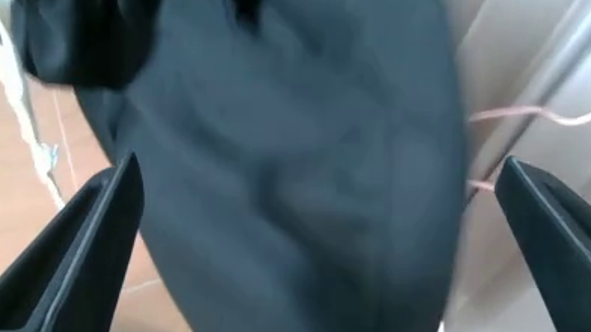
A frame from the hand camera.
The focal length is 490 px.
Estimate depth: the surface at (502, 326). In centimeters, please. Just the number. 106.5
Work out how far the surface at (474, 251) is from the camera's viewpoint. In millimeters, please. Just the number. 1086
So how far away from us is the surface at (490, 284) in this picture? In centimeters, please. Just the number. 107.3
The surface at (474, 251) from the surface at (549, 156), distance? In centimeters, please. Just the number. 31.2
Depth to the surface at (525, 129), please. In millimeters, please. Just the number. 887
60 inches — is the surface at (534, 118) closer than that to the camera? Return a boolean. True
